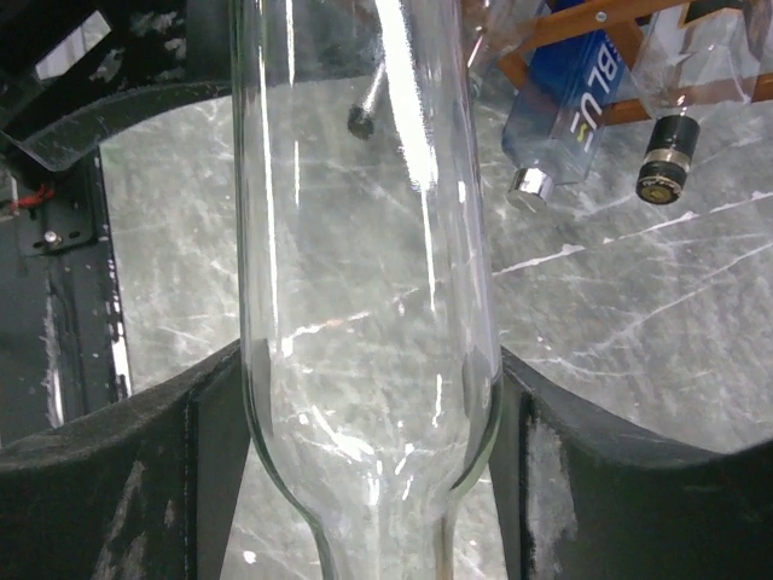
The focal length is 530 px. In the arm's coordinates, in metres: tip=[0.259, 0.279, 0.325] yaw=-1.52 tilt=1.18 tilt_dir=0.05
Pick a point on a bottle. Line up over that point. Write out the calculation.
Bottle: pixel (702, 51)
Going straight down, the gripper lands at: (389, 421)
Offset right in the image ≈ 0.212 m
Offset up in the image ≈ 0.228 m
Image right, in the arm's axes = (cos(yaw), sin(yaw)) = (cos(-1.52), sin(-1.52)) = (0.051, -0.999)
Image up, in the arm's axes = (-sin(yaw), cos(yaw)) = (0.999, 0.051)
Move = offset right × image right + offset up × image up = 0.212 × (0.051, -0.999) + 0.228 × (0.999, 0.051) = (0.239, -0.200) m
Target = tip + move = (0.259, 0.279) + (0.239, -0.200) = (0.498, 0.079) m
Length of the move = √(0.239² + (-0.200)²) = 0.312 m
Lined up before the move (within 0.02 m)? 0.312 ≥ 0.02, so no
